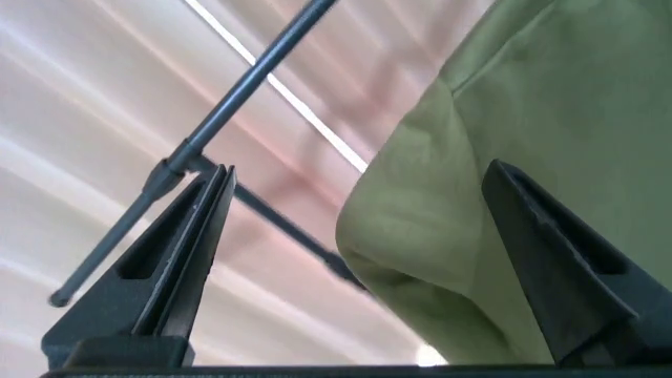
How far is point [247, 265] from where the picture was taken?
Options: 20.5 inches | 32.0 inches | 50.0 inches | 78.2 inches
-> 32.0 inches
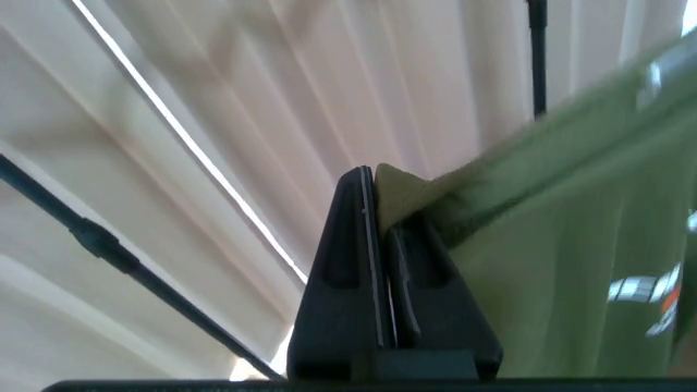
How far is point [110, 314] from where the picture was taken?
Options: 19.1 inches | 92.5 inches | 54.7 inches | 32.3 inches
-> 32.3 inches
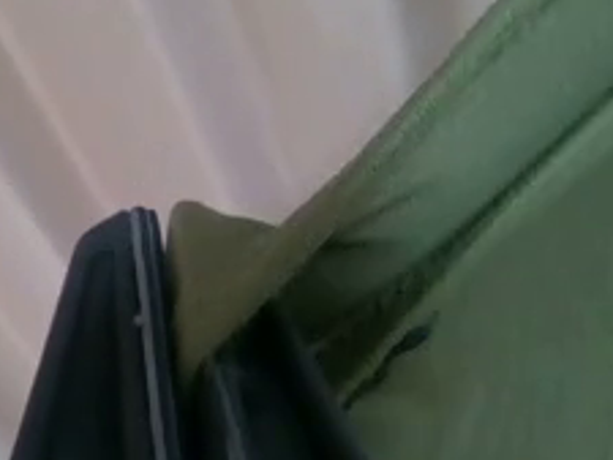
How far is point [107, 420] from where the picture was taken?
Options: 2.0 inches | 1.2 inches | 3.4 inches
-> 3.4 inches
